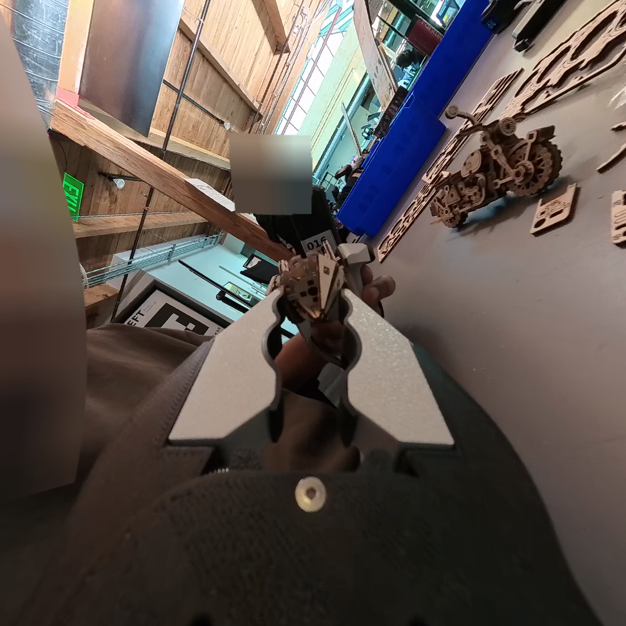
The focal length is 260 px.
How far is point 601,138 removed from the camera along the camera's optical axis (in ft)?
0.546

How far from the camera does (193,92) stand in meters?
3.685

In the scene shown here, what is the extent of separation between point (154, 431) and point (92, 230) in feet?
12.944

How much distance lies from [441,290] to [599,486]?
6.90 inches

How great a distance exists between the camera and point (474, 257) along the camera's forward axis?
225 millimetres

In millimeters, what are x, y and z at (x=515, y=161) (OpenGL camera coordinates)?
(150, 112, -194)

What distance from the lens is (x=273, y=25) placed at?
14.619 ft

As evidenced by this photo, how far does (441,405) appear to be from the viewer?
0.072m

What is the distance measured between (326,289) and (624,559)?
13.1cm

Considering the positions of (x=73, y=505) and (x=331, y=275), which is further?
(x=73, y=505)

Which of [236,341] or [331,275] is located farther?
[331,275]

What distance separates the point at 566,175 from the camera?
17.8 cm

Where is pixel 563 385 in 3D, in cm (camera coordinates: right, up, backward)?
(10.8, -3.1, -11.3)

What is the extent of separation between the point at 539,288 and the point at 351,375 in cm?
14.1

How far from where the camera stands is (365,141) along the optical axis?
4984 millimetres

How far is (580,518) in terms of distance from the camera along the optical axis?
0.088m

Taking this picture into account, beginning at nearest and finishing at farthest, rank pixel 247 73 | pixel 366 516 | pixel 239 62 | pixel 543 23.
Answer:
pixel 366 516 → pixel 543 23 → pixel 239 62 → pixel 247 73
